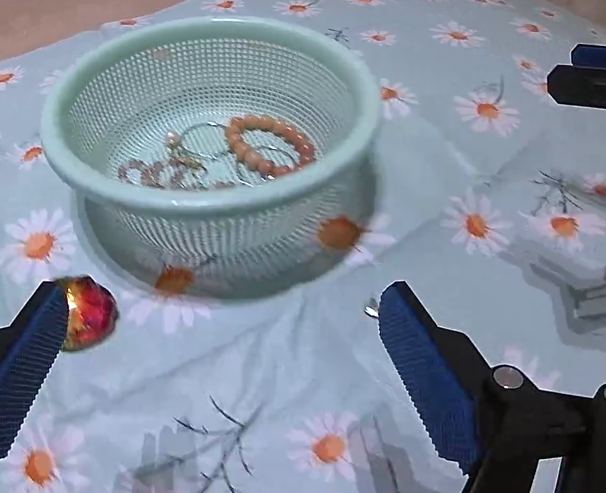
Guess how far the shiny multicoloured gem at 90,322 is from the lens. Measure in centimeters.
roughly 20.8 centimeters
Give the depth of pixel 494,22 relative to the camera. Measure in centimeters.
roughly 48.1 centimeters
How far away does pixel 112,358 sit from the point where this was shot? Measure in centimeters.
roughly 21.1 centimeters
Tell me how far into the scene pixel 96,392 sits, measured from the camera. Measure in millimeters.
roughly 198 millimeters
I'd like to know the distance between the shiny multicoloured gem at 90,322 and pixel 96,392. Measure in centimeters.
roughly 3.8 centimeters
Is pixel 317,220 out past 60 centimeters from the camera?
no
